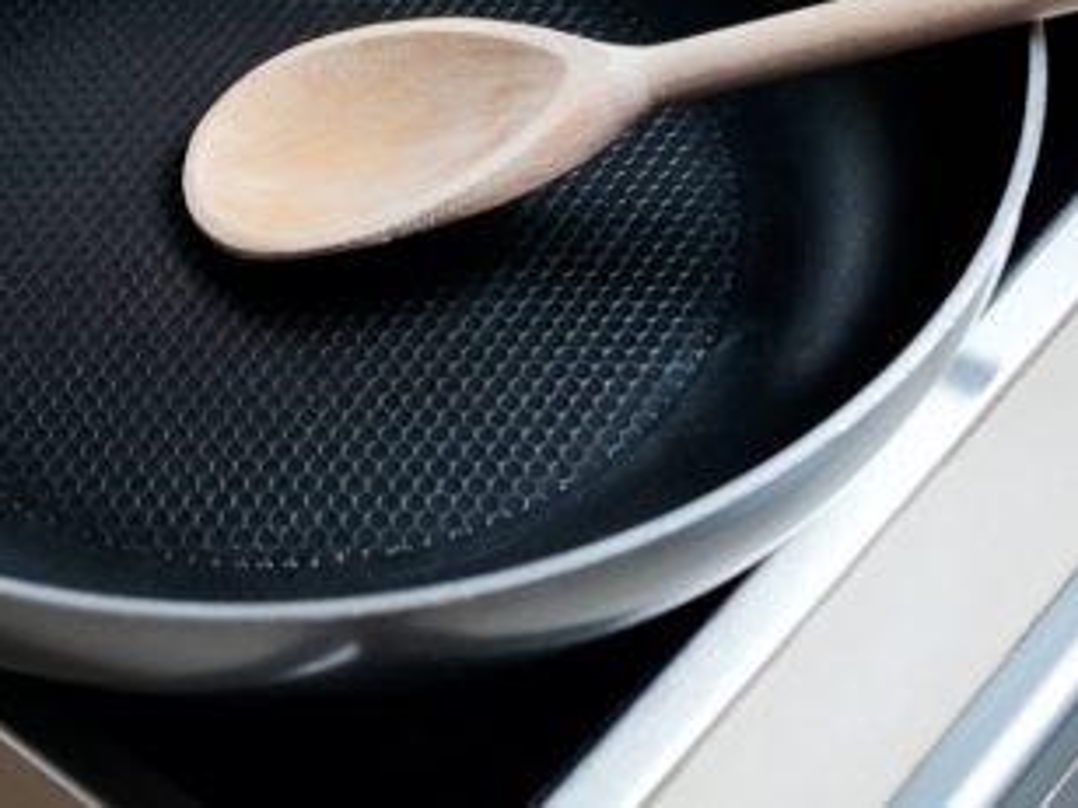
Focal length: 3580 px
### How long does the spoon bowl at pixel column 400, row 131 measure from end to end? I need it in m. Number only.
0.094

### What distance is the pan rim from the camera at? I need it in m. Number only.
0.572

### distance camera the spoon bowl at pixel column 400, row 131
I need it in m. Number only.
0.718

